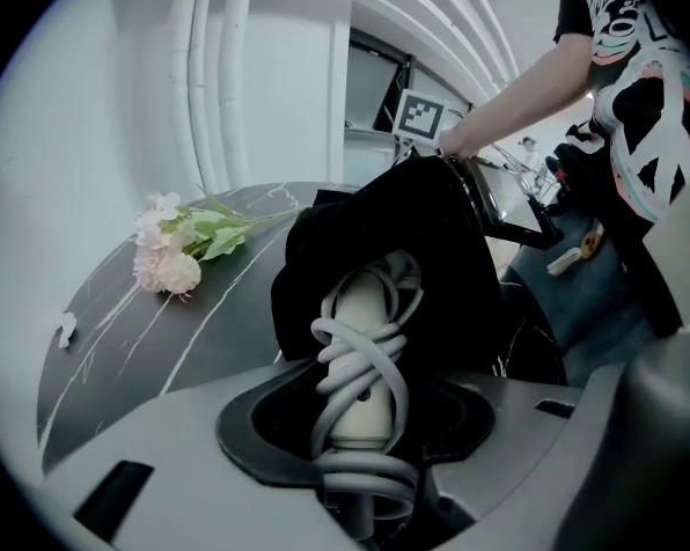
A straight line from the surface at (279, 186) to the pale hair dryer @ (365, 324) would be 505 millimetres long.
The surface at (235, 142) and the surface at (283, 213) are 525 millimetres apart.
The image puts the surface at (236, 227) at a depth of 214 millimetres.
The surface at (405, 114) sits 176 millimetres from the camera.
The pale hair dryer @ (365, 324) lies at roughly 99 millimetres from the camera.
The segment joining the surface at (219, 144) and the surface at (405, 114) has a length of 684 millimetres.
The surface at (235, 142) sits 499 millimetres from the camera.
